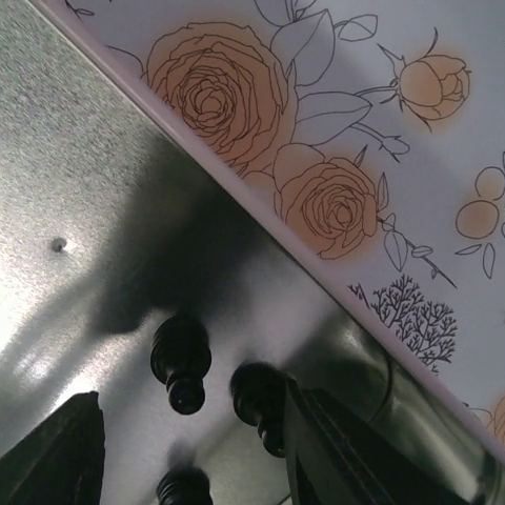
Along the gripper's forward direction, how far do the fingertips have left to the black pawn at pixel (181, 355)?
Around 20 millimeters to go.
